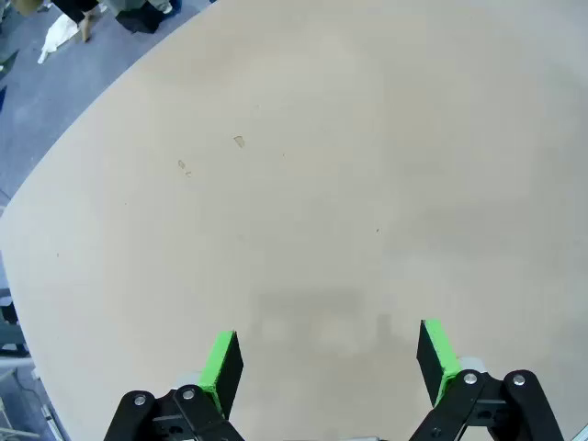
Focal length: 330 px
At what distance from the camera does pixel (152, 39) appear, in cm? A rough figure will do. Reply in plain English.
Pixel (152, 39) has a depth from the camera of 148cm.

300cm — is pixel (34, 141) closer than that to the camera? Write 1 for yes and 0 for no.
1

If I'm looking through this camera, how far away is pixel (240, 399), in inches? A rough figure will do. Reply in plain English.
From where the picture was taken, pixel (240, 399) is about 9in away.

